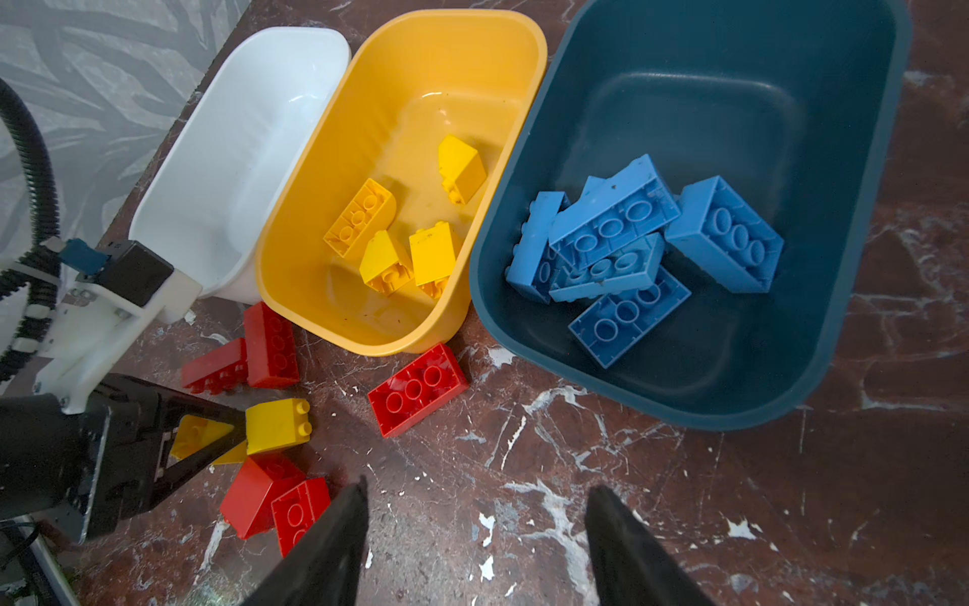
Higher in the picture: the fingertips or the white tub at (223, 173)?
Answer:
The white tub at (223, 173).
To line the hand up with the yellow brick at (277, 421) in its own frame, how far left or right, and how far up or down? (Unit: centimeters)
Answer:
14.4 centimetres left, then 10.2 centimetres down.
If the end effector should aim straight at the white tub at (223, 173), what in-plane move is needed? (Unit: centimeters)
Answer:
25.7 centimetres left, then 4.2 centimetres up.
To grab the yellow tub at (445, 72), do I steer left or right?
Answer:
Left.
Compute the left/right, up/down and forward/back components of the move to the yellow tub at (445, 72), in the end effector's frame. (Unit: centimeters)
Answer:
1.9 centimetres left, then 12.4 centimetres up, then 29.6 centimetres forward.
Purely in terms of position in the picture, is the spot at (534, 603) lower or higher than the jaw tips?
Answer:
Lower.
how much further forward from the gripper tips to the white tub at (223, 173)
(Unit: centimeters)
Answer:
32.1 centimetres.
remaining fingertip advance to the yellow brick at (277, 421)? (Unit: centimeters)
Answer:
13.4 centimetres.
